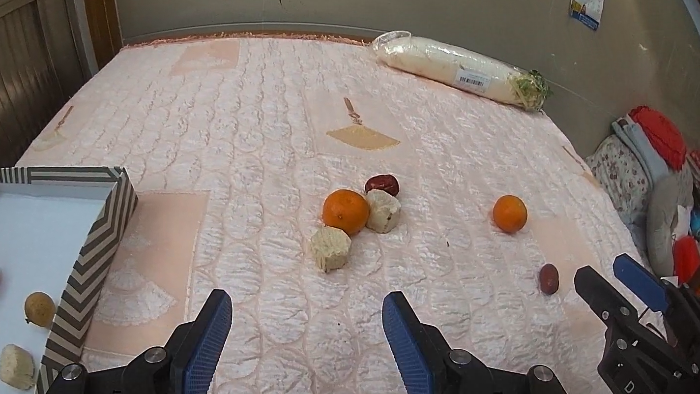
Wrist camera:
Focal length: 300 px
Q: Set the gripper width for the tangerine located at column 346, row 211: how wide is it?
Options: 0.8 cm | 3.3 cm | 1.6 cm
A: 3.3 cm
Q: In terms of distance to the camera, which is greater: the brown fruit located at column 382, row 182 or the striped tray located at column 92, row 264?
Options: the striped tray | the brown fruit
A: the brown fruit
